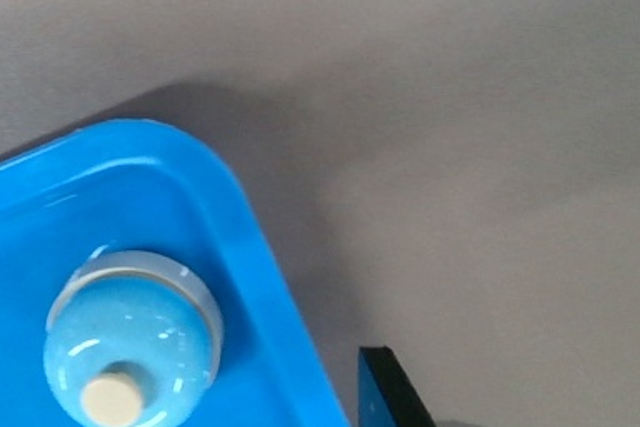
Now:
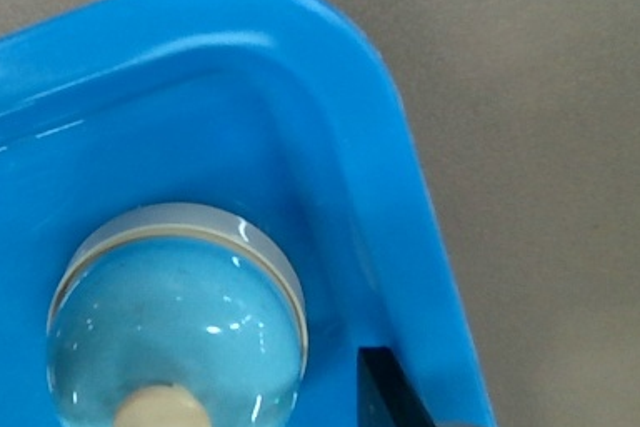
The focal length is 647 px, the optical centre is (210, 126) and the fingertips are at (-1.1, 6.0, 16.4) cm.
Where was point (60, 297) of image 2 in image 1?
[56, 313]
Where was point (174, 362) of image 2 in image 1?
[121, 357]
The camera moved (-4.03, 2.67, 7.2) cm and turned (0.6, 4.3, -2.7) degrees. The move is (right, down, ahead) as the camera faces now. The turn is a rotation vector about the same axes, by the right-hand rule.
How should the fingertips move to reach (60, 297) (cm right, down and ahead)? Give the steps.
Match in image 1: (56, 313)
Lens distortion: small
With the camera's turn undone = (56, 313) rotated by (-0.6, -4.3, 2.7) degrees = (-6, 316)
Shift in x = -6 − 60 = -66 px
Pixels from centre = -6 − 210 = -216 px
Depth = (focal length × move right − pixels from centre × move ahead) ÷ shift = (647 × (-4.03) − (-216) × 7.2) ÷ (-66) = (-2607.41 − (-1555.2)) ÷ (-66) = -1052.21 ÷ (-66) = 15.9 cm
Right of the camera = (x − centre x) × depth ÷ focal length = (60 − 210) × 15.9 ÷ 647 = -3.7 cm
Down from the camera = (y − centre y) × depth ÷ focal length = (297 − 126) × 15.9 ÷ 647 = 4.2 cm
From the fingertips = (right, down, depth) − fingertips = (-3.7, 4.2, 15.9) − (-1.1, 6.0, 16.4) = (-2.6, -1.8, -0.5) cm
Between the fingers? no
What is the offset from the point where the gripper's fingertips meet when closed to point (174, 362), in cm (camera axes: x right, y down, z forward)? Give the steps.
Match in image 1: (121, 357)
Lens distortion: small
With the camera's turn undone = (121, 357) rotated by (-0.6, -4.3, 2.7) degrees = (59, 362)
Shift in x = 59 − 174 = -115 px
Pixels from centre = 59 − 210 = -151 px
Depth = (focal length × move right − pixels from centre × move ahead) ÷ shift = (647 × (-4.03) − (-151) × 7.2) ÷ (-115) = (-2607.41 − (-1087.2)) ÷ (-115) = -1520.21 ÷ (-115) = 13.2 cm
Right of the camera = (x − centre x) × depth ÷ focal length = (174 − 210) × 13.2 ÷ 647 = -0.7 cm
Down from the camera = (y − centre y) × depth ÷ focal length = (362 − 126) × 13.2 ÷ 647 = 4.8 cm
From the fingertips = (right, down, depth) − fingertips = (-0.7, 4.8, 13.2) − (-1.1, 6.0, 16.4) = (0.4, -1.2, -3.2) cm
Between the fingers? maybe
